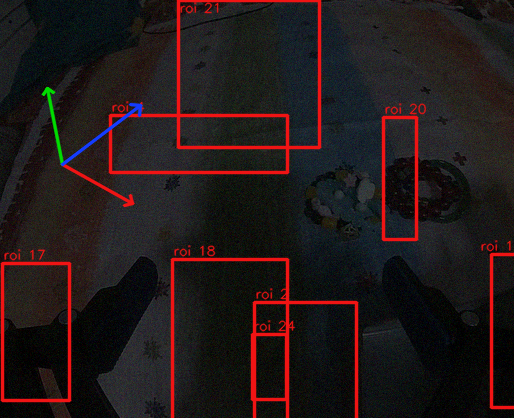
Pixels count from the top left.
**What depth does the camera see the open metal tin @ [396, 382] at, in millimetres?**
168 mm

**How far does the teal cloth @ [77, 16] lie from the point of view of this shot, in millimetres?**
483 mm

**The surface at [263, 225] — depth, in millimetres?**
257 mm

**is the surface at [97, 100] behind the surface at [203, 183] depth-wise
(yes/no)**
yes

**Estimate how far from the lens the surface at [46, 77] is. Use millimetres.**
497 mm

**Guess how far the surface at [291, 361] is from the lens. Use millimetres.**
194 mm

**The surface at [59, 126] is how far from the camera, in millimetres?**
407 mm

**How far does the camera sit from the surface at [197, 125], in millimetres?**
336 mm

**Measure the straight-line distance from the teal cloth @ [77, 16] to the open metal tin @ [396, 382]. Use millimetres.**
925 mm

